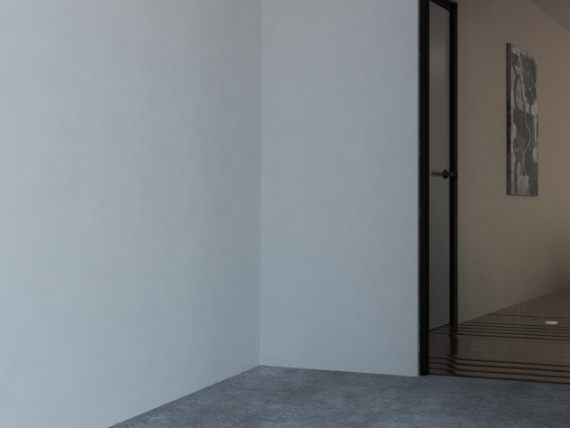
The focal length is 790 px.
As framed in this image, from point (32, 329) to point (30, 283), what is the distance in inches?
5.2

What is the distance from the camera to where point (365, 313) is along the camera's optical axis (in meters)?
3.56

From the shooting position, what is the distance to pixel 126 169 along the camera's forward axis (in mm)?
2823

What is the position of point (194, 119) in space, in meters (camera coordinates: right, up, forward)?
(-0.36, 0.38, 3.23)

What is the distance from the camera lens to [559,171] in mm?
7254

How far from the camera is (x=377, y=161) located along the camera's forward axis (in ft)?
11.6

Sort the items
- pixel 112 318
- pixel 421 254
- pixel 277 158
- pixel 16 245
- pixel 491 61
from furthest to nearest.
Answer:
pixel 491 61 > pixel 277 158 > pixel 421 254 > pixel 112 318 > pixel 16 245

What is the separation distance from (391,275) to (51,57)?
1.74 metres

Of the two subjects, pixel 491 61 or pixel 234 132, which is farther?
pixel 491 61

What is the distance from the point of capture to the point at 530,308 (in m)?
5.84

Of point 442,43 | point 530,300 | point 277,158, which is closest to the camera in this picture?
point 277,158

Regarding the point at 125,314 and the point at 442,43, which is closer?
the point at 125,314

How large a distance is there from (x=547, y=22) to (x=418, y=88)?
4057 mm

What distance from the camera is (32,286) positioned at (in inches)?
95.1

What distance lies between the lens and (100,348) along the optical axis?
271 centimetres

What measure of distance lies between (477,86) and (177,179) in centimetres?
296

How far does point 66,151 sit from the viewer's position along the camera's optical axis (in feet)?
8.33

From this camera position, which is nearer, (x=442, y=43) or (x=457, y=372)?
(x=457, y=372)

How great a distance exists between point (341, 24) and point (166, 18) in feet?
3.01

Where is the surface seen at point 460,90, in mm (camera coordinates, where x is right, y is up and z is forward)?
(1152, 809, 5111)

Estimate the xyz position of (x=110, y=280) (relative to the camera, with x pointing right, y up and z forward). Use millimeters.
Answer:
(-582, -222, 2748)

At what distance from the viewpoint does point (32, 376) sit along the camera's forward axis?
2.42 m

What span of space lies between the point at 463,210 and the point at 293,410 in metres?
2.61
